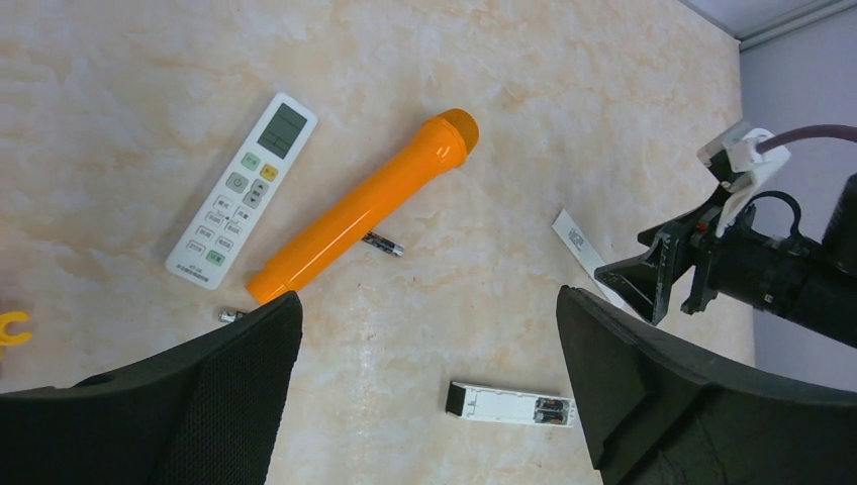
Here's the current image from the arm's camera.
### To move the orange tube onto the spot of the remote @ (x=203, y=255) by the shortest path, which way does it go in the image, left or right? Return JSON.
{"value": "left"}

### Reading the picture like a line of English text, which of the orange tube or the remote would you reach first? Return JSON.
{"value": "the remote"}

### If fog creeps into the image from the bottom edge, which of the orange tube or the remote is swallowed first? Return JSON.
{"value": "the remote"}

